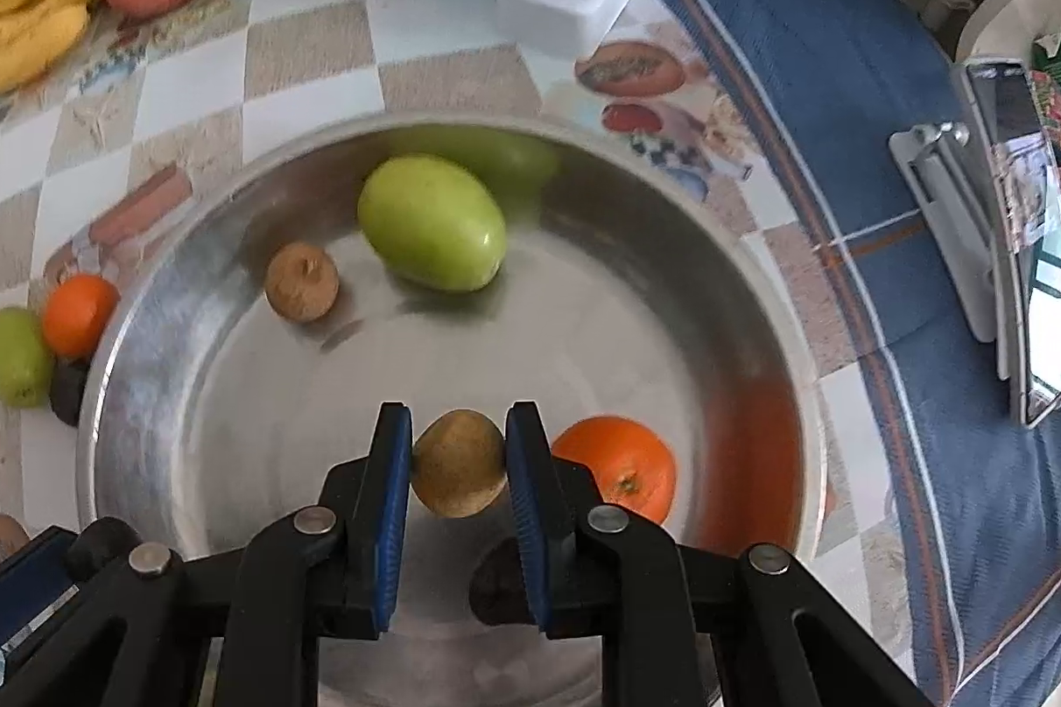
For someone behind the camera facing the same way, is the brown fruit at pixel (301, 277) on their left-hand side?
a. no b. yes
b
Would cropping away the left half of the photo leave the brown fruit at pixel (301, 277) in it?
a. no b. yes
a
